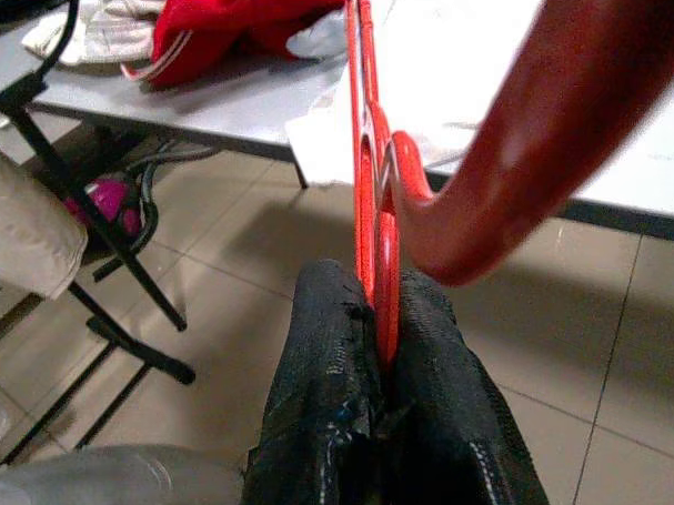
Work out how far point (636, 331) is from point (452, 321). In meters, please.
Around 1.004 m.
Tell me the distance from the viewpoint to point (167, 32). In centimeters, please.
Around 36.1 cm.
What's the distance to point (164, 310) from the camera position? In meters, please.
Around 1.089 m.
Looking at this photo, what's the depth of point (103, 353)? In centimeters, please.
Around 113.3 cm.
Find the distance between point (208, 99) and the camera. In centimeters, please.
Around 36.4 cm.
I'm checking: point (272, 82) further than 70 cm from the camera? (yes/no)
No.
